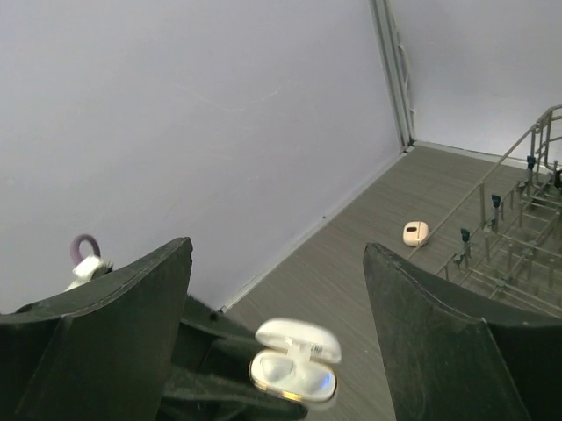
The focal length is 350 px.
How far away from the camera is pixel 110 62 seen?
50.4 centimetres

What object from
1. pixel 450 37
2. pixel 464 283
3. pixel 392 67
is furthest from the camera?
pixel 392 67

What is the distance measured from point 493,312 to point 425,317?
0.017 metres

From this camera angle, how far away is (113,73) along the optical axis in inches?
20.13

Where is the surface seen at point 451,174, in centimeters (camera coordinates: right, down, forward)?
(36.4, -7.6, 73.6)

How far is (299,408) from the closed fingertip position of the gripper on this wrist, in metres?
0.105

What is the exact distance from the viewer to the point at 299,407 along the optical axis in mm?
194

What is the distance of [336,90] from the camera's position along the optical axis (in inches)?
29.53

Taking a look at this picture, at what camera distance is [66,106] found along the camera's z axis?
0.494 metres

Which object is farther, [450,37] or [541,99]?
[450,37]

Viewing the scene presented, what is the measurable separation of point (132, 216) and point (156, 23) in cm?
31.6

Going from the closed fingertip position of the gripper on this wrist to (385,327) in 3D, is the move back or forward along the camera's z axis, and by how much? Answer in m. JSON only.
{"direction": "back", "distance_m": 0.031}

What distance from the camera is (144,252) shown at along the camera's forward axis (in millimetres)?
640

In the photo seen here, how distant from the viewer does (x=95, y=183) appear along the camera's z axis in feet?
1.810

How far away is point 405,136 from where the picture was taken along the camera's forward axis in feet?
2.975

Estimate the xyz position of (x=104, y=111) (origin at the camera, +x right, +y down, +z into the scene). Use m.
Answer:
(-0.272, -0.151, 0.523)

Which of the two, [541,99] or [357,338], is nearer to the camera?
[357,338]

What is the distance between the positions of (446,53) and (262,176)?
0.459 m

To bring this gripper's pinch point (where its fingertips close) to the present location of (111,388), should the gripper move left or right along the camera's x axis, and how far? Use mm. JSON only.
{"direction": "left", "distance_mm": 38}

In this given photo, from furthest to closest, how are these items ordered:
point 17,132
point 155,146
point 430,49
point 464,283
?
1. point 430,49
2. point 155,146
3. point 464,283
4. point 17,132

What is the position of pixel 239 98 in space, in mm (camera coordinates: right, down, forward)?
(-80, -206, 635)

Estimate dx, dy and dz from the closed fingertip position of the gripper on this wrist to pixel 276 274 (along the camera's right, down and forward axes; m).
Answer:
(-0.010, 0.116, 0.570)

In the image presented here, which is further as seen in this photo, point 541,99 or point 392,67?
point 392,67

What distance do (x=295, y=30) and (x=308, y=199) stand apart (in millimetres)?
360

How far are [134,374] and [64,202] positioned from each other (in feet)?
1.768

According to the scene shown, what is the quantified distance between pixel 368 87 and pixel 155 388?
0.803 m

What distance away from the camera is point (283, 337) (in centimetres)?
20.0
